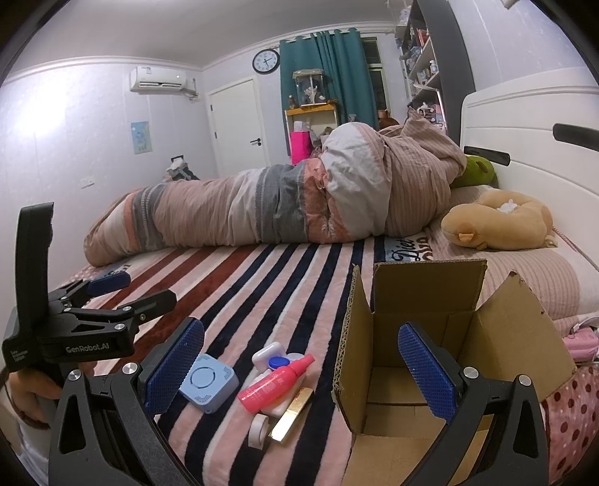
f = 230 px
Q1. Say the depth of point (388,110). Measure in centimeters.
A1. About 237.5 cm from the camera.

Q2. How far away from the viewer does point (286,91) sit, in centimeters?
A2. The depth is 248.3 cm.

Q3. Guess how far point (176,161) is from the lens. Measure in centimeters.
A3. It's 233.2 cm away.

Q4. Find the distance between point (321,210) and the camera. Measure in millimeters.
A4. About 667 mm.

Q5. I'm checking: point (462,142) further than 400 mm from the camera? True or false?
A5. True

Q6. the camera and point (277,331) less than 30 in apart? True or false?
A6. True

